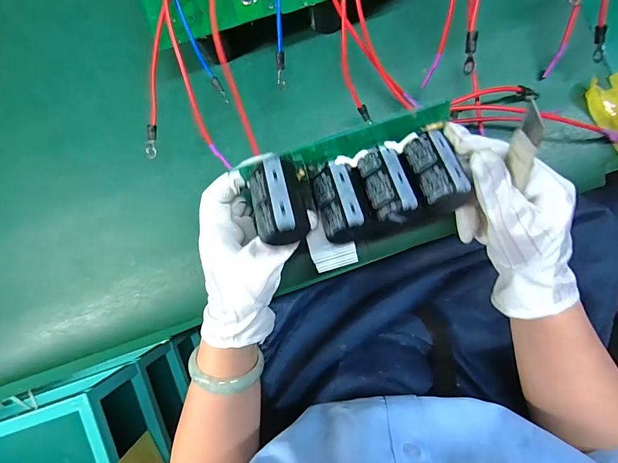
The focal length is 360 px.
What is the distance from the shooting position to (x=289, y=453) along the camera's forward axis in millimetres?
281

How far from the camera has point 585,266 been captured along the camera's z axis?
1.190 feet

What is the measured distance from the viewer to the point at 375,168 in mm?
260

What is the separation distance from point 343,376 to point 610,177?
32.8cm

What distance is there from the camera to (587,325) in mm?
296

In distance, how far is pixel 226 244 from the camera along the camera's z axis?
284 mm

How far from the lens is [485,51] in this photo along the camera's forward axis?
1.104ft

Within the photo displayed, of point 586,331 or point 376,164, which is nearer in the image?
point 376,164

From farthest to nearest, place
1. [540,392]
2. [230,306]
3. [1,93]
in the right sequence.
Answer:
[1,93] > [540,392] > [230,306]

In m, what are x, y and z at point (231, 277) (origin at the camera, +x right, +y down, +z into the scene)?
(-0.061, 0.036, 0.286)

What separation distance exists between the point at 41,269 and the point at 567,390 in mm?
514

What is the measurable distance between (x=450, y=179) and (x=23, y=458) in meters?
0.981

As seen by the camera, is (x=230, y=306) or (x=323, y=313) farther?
(x=323, y=313)

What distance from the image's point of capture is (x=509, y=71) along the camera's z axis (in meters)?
0.332

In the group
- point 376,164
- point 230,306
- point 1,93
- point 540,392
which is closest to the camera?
point 376,164

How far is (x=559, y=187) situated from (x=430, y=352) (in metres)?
0.271

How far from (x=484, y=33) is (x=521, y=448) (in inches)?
14.29

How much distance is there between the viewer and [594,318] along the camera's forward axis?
370 millimetres

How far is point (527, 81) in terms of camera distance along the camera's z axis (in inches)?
12.97

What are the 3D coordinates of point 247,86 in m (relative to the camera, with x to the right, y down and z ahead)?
(-0.060, -0.140, 0.351)

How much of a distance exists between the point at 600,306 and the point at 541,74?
0.238 metres

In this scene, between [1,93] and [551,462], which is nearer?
[551,462]

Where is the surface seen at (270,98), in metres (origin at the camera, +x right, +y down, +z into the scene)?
(-0.038, -0.128, 0.350)
